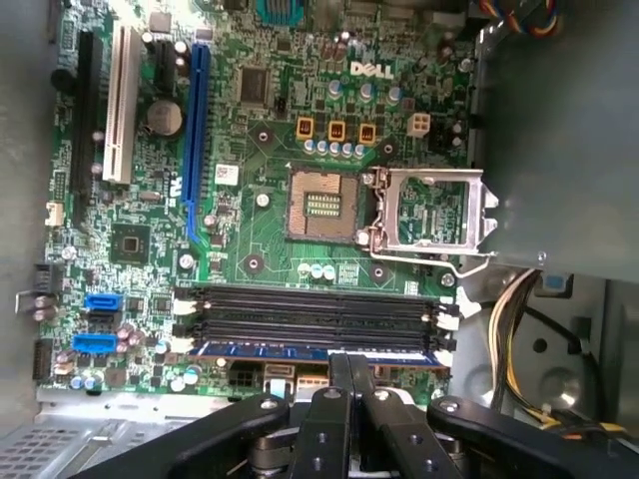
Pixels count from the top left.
Say how far the surface at x=62, y=366 is from the surface at x=235, y=312. In mm, please. Tell me briefly.
Roughly 102 mm in a straight line.
Depth order question: does the surface at x=504, y=128 come after the surface at x=531, y=18 going away from the camera?
Yes.
what is distance between the surface at x=531, y=18 and the surface at x=273, y=41
In mm, please. Tell me briefly.
Roughly 137 mm.
Estimate the camera's range to the surface at x=62, y=366. In mm, please. Tell me briefly.
The camera is 221 mm from the surface at x=62, y=366.
Is the surface at x=497, y=226 further away from the camera than the surface at x=528, y=353?
No.
what depth is the surface at x=235, y=312 at
In mm, please. Tell me briefly.
Close to 227 mm.
the camera and the surface at x=273, y=41 more than 310 mm apart?
No.
In three-dimensional space, how far apart are the surface at x=528, y=353 and the surface at x=497, y=226 (mm)? Tell me briefly.
Straight line: 101 mm.
